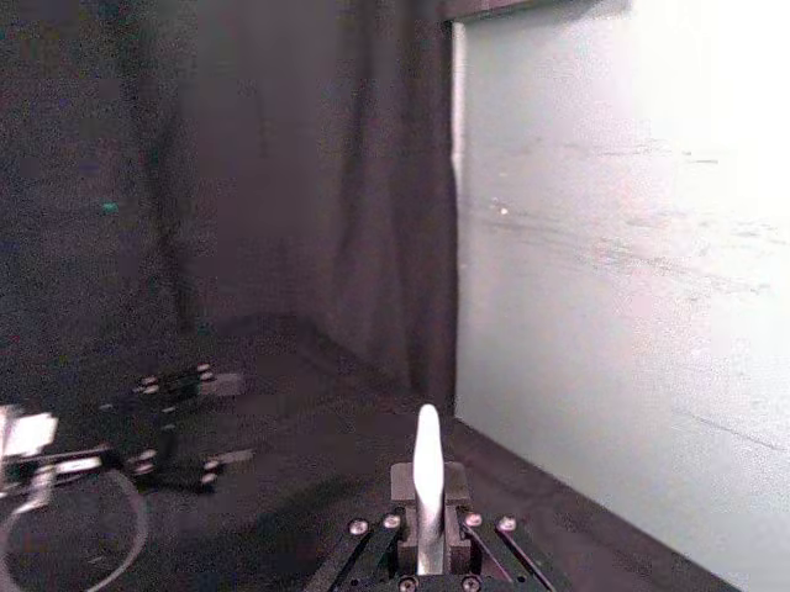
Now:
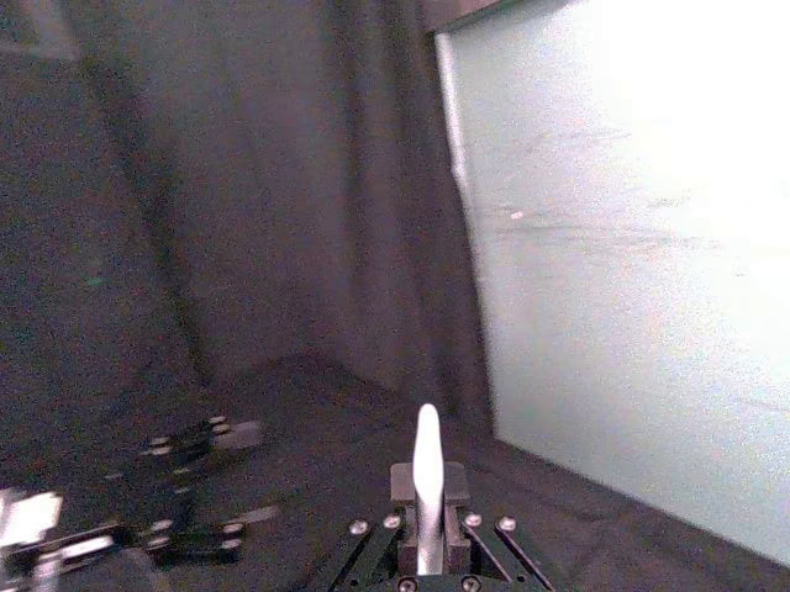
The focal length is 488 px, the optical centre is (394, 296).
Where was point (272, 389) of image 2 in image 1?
[251, 343]
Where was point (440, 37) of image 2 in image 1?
[457, 27]
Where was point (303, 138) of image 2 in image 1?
[311, 105]
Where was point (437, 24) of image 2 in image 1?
[456, 13]
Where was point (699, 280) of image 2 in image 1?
[659, 297]
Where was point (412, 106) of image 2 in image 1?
[422, 90]
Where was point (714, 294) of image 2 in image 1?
[669, 312]
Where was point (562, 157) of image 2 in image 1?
[555, 163]
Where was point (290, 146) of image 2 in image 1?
[298, 110]
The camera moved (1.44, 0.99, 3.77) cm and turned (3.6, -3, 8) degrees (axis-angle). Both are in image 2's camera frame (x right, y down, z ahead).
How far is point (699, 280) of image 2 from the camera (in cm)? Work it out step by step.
Match in image 1: (659, 297)
Lens distortion: small
Without the rotation = (659, 297) rotated by (-3.6, 3, -8) degrees = (693, 288)
Shift in y = 288 - 280 = 8 px, too small to triangulate
Estimated depth: about 59.0 cm
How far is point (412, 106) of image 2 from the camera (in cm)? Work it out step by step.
Match in image 1: (422, 90)
Lens distortion: small
Without the rotation = (422, 90) rotated by (-3.6, 3, -8) degrees = (420, 121)
Shift in y = 121 - 106 = 15 px
Pixels from centre = 121 - 296 = -175 px
Depth = (focal length * move down - pixels from centre * move ahead) / shift = (488 * 0.99 - (-175) * 3.77) / 15 = (483.12 - (-659.75)) / 15 = 1142.87 / 15 = 76.2 cm
